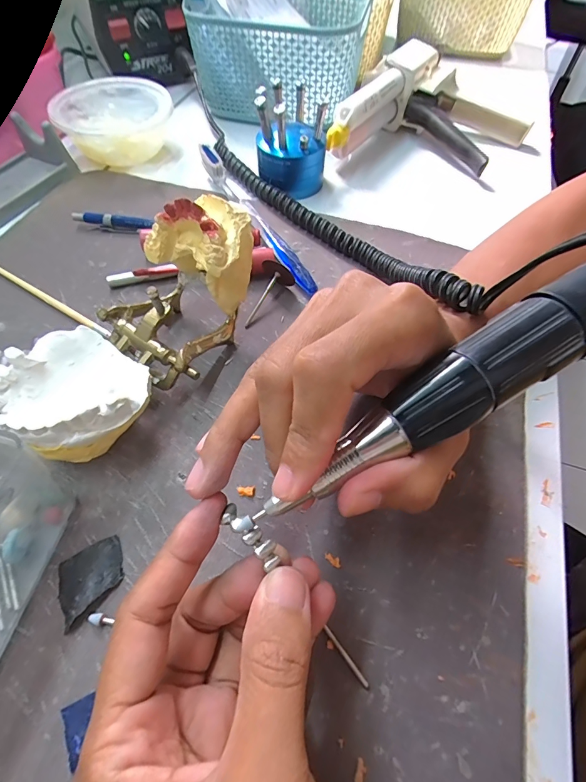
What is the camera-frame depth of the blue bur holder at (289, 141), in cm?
31.8
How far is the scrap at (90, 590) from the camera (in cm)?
17.2
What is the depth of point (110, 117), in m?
0.336
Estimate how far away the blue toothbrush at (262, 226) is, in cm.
30.1
